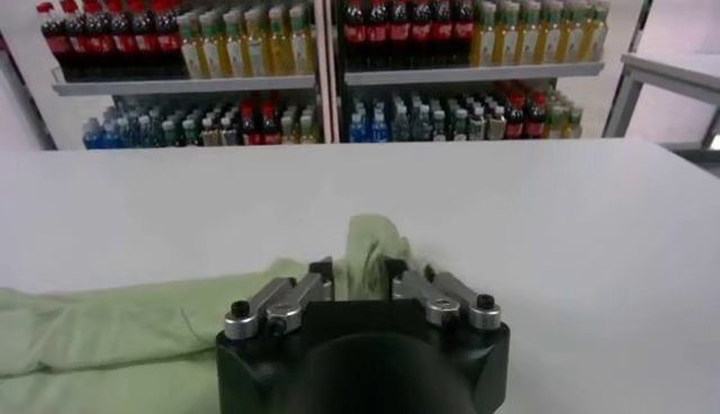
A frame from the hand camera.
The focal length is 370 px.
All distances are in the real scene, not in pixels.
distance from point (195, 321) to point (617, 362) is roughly 25 cm
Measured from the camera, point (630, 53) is 106 cm away.
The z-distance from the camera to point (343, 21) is 118 cm.
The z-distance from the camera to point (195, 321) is 23 cm.
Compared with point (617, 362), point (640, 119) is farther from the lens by 182 cm.
